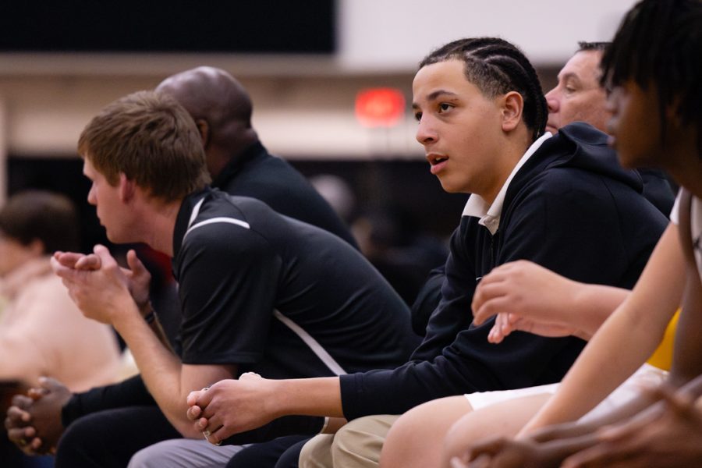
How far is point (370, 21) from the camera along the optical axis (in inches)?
790

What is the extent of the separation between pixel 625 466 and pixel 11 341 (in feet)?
20.8

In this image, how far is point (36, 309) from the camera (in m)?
8.92

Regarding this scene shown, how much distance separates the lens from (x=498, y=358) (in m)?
4.07

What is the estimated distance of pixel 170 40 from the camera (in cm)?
1950

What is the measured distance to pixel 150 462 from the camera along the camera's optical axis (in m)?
5.38

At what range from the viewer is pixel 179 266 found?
548cm

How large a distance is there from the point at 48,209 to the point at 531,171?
18.4 feet

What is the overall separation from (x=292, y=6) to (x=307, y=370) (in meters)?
14.6

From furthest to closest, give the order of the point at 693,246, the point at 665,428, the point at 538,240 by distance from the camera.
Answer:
the point at 538,240, the point at 693,246, the point at 665,428

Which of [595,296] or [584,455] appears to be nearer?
[584,455]

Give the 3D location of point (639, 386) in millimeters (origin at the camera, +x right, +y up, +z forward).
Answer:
(459, -243, 3443)

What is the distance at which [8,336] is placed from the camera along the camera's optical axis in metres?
8.75

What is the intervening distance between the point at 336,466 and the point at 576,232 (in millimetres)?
662

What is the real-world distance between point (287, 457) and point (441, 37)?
50.9ft

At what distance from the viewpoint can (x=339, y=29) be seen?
20.1 m

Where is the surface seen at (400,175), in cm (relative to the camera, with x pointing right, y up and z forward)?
(52, 60, 2252)

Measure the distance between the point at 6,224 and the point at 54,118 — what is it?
1178 cm

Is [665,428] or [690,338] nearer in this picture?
[665,428]

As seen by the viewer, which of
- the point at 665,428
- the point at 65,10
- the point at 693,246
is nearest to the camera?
the point at 665,428

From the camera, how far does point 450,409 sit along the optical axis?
3.58 m

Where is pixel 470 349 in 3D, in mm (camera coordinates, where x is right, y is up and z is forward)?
(229, -221, 4137)

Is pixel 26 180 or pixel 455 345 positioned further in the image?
pixel 26 180
